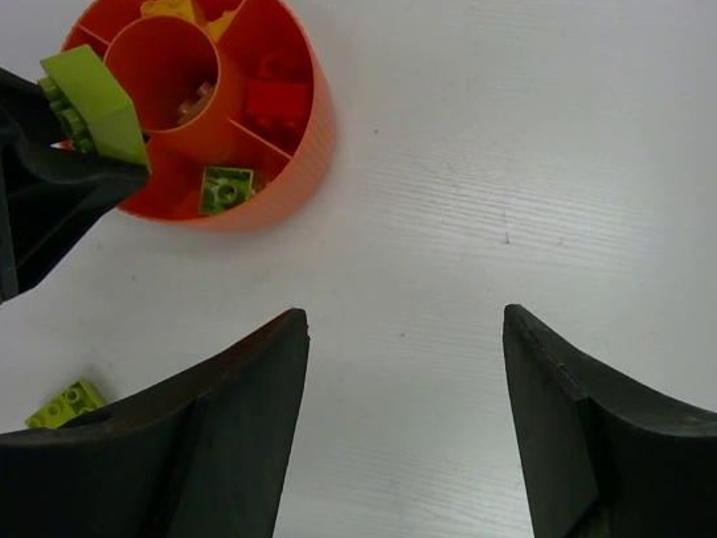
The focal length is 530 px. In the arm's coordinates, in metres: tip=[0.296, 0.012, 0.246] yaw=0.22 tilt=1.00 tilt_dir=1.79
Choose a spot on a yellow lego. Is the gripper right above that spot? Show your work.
Yellow lego: at (177, 3)
Spot straight below the gripper: (422, 317)
Error right in the picture ≈ -0.138 m
Error up in the picture ≈ 0.185 m
Picture right, in the arm's axes = (cos(yaw), sin(yaw)) = (cos(0.22), sin(0.22)) = (0.976, 0.218)
Picture up, in the arm's axes = (-sin(yaw), cos(yaw)) = (-0.218, 0.976)
Move = error right × picture right + error up × picture up = -0.138 × (0.976, 0.218) + 0.185 × (-0.218, 0.976) = (-0.175, 0.150) m
Target = tip + move = (0.296, 0.012) + (-0.175, 0.150) = (0.121, 0.162) m
Length of the move = √((-0.175)² + 0.150²) = 0.230 m
Lined up (within 0.02 m)? 0.230 ≥ 0.02, so no
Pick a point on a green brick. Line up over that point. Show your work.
Green brick: at (78, 82)
Spot straight below the gripper: (422, 317)
Error right in the picture ≈ -0.128 m
Error up in the picture ≈ 0.093 m
Picture right, in the arm's axes = (cos(yaw), sin(yaw)) = (cos(0.22), sin(0.22)) = (0.976, 0.218)
Picture up, in the arm's axes = (-sin(yaw), cos(yaw)) = (-0.218, 0.976)
Move = error right × picture right + error up × picture up = -0.128 × (0.976, 0.218) + 0.093 × (-0.218, 0.976) = (-0.145, 0.063) m
Target = tip + move = (0.296, 0.012) + (-0.145, 0.063) = (0.151, 0.075) m
Length of the move = √((-0.145)² + 0.063²) = 0.158 m
Already lined up (within 0.02 m)? 0.158 ≥ 0.02, so no
